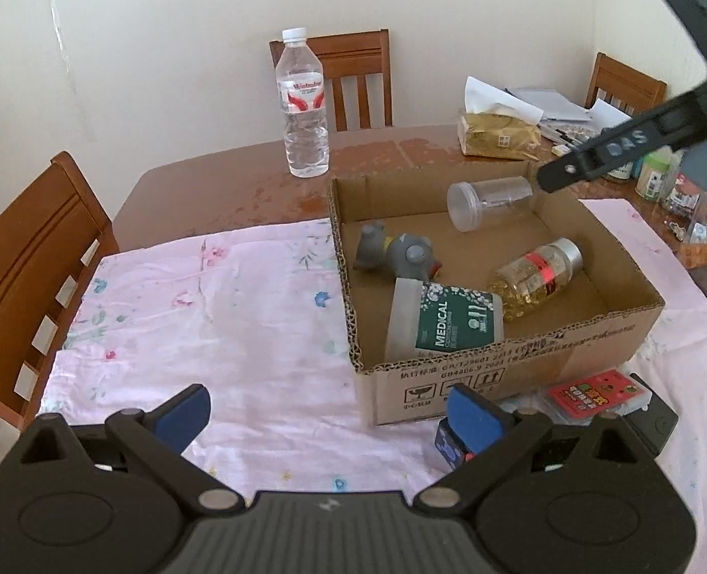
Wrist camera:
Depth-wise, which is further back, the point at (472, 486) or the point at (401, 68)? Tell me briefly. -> The point at (401, 68) is deeper.
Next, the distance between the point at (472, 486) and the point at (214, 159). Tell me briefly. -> The distance is about 68 centimetres.
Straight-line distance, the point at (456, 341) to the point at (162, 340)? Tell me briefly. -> approx 26 centimetres
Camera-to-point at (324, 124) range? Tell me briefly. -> Around 49 centimetres.
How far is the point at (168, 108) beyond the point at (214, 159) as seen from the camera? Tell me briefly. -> The point at (168, 108) is farther by 46 centimetres.
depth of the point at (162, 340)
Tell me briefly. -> The depth is 32 centimetres.
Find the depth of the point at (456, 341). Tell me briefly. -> Estimated at 24 centimetres.
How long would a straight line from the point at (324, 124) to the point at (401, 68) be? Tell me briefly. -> About 86 centimetres apart.
